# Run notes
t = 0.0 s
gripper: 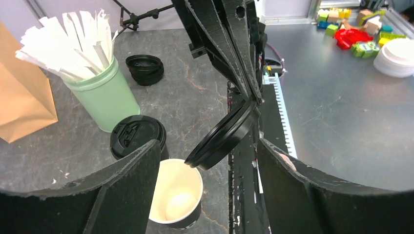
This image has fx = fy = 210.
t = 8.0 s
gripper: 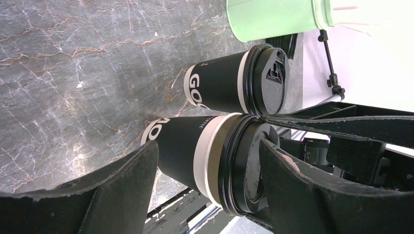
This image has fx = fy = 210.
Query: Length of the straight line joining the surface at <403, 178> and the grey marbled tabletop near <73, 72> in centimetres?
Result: I'd say 28.0 cm.
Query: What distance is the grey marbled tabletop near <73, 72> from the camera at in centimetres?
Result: That's 18.4 cm.
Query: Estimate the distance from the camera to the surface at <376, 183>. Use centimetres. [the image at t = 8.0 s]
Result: Looks like 16.5 cm.
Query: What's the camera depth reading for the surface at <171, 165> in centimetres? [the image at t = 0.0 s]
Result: 31.6 cm from the camera.
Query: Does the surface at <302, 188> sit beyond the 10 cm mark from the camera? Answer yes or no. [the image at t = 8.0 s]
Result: no
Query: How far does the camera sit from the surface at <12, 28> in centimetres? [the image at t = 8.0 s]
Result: Looks like 15.2 cm.
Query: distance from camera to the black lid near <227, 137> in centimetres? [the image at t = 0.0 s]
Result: The depth is 16.2 cm.
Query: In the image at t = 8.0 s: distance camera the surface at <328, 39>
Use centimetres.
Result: Looks like 70.7 cm.
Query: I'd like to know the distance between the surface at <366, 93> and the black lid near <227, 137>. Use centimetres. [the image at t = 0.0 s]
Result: Best guess: 51.3 cm.
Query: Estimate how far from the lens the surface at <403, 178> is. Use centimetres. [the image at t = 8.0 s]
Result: 15.7 cm from the camera.
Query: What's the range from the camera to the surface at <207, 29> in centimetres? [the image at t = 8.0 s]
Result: Maybe 32.1 cm.
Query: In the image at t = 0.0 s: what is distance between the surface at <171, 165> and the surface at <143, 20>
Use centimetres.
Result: Estimated: 67.4 cm.
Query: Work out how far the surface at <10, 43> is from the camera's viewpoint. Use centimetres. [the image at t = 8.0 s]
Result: It's roughly 15.2 cm from the lens.
